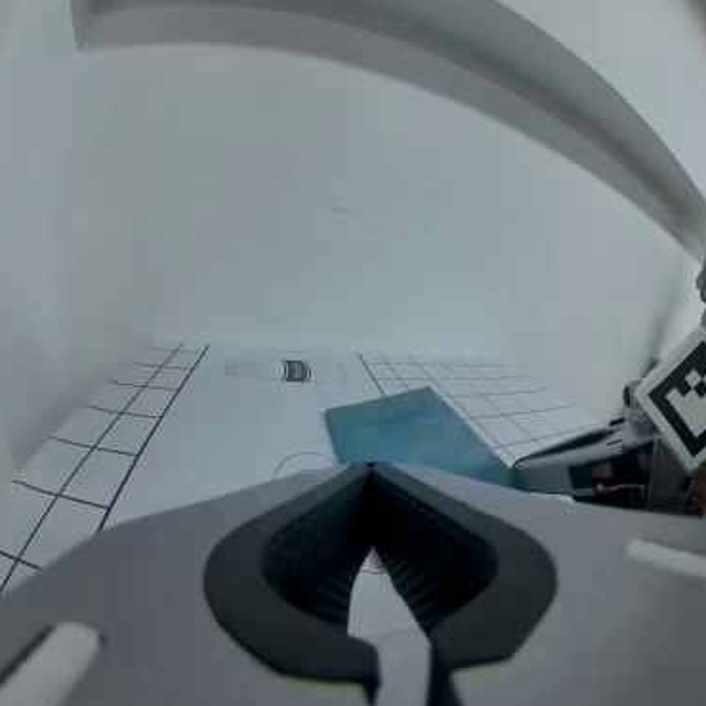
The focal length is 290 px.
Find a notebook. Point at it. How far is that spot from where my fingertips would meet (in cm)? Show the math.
Where the fingertips would meet: at (394, 462), depth ≈ 11.0 cm
Notebook: at (416, 428), depth ≈ 32.3 cm
Ahead = object depth - fingertip depth = 32.3 - 11.0 = 21.3 cm
Right of the fingertips ≈ 4.1 cm
Down from the fingertips ≈ 6.2 cm
Distance = √(ahead² + right² + down²) = √(21.3² + 4.1² + 6.2²) = 22.6 cm
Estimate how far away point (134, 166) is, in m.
0.376
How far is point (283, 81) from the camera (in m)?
0.405
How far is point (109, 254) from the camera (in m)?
0.405
